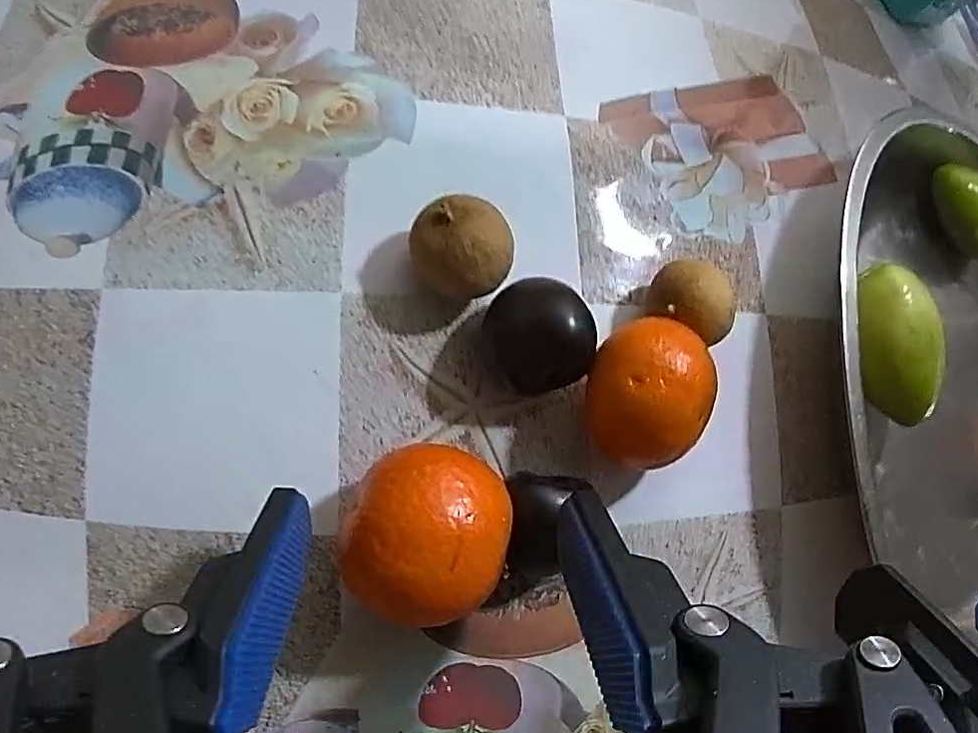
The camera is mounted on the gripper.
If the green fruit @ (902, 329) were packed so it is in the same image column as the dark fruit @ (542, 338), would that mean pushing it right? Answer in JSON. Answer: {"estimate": "no"}
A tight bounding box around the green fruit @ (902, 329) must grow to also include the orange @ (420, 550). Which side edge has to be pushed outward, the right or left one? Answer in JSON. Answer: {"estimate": "left"}
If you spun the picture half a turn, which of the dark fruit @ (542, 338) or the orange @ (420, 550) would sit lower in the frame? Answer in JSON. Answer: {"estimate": "the dark fruit"}
